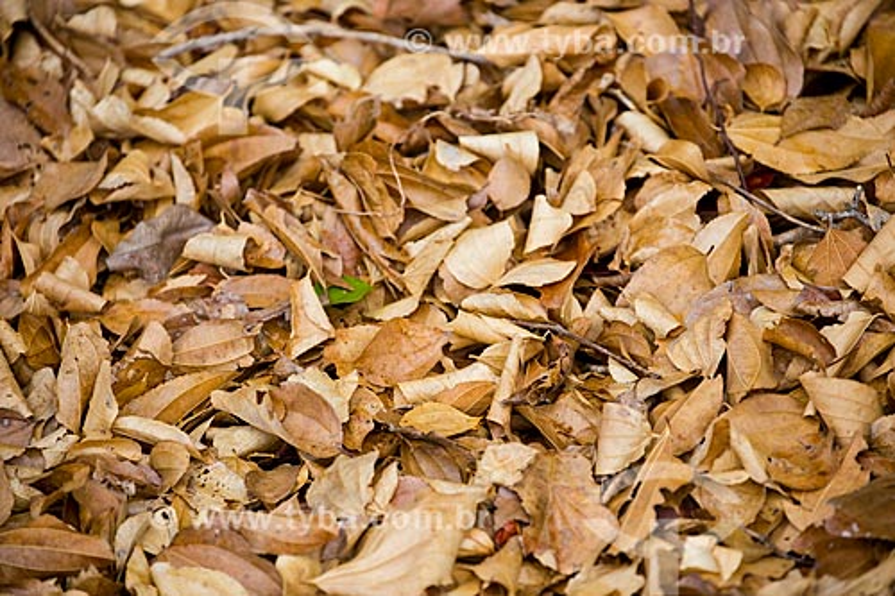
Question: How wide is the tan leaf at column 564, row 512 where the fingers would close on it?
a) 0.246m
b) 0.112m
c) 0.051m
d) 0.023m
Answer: c) 0.051m

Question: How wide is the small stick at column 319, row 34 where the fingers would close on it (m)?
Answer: 0.009m.

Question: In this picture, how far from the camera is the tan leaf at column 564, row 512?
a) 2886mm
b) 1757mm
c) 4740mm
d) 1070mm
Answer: d) 1070mm

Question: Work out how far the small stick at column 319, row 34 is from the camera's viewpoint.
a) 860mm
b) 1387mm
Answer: b) 1387mm

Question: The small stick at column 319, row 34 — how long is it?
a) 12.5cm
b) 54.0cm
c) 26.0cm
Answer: c) 26.0cm

